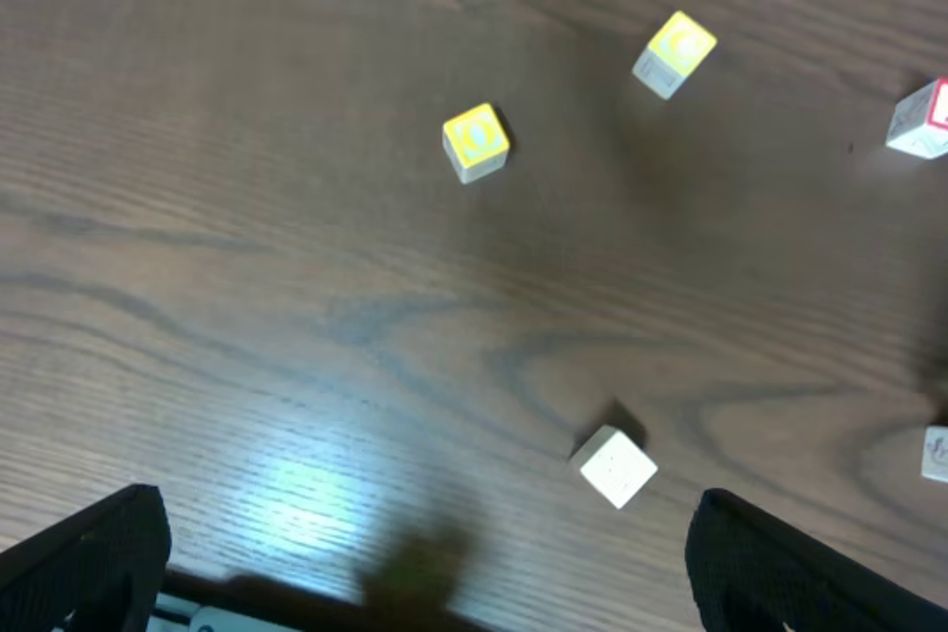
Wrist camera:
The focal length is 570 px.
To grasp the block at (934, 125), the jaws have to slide right.
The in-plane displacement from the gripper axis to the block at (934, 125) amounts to 287 mm to the right and 29 mm up.
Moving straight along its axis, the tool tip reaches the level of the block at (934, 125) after 261 mm.
